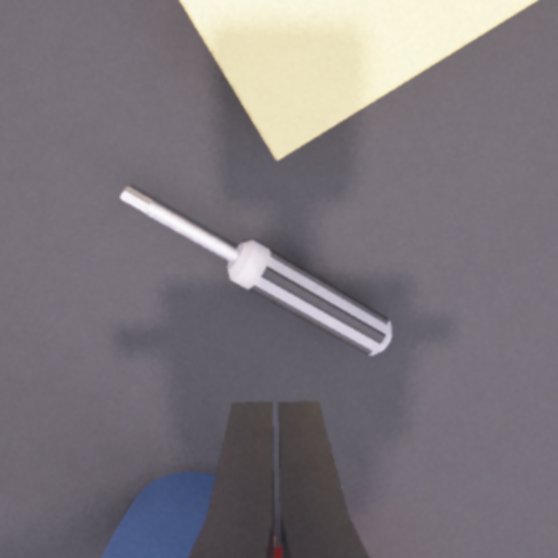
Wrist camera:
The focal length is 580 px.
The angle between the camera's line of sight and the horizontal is 63°.
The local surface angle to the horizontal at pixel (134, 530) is 76°.
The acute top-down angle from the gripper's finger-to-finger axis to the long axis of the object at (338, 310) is 35°.
